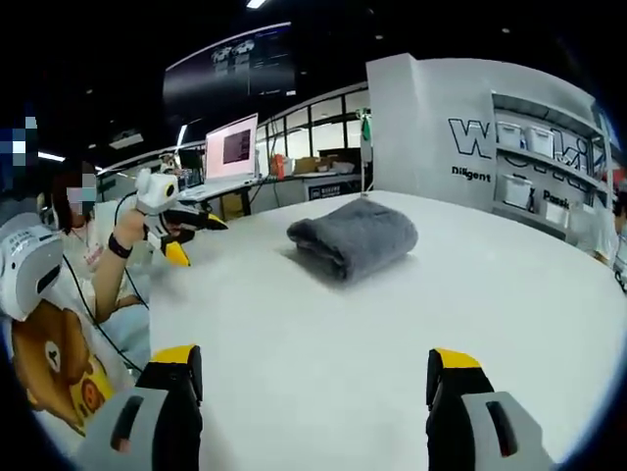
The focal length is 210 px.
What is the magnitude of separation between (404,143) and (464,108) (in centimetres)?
99.2

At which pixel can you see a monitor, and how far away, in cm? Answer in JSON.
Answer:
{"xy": [232, 147], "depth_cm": 67.6}

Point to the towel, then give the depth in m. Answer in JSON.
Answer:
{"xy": [355, 237], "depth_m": 0.305}

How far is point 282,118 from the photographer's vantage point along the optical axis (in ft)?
14.926

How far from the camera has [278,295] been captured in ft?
0.952

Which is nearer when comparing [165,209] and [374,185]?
[165,209]

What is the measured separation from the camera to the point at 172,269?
0.379 meters

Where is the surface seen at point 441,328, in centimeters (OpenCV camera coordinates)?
(15.0, 9.1, 20.2)

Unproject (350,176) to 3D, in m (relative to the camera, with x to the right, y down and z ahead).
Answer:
(0.453, -0.987, 2.545)

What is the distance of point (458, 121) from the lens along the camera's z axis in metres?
1.599

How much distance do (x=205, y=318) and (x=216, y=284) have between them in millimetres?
89

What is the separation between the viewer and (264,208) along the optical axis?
201.3cm

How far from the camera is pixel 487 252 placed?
0.361 metres

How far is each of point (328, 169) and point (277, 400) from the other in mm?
3054

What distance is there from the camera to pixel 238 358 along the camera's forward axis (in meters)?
0.187

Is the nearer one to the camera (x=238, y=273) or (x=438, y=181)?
(x=238, y=273)

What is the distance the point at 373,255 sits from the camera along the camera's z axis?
0.995 ft

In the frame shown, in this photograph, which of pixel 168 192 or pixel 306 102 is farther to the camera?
pixel 306 102

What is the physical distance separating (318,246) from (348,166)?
256.7 cm
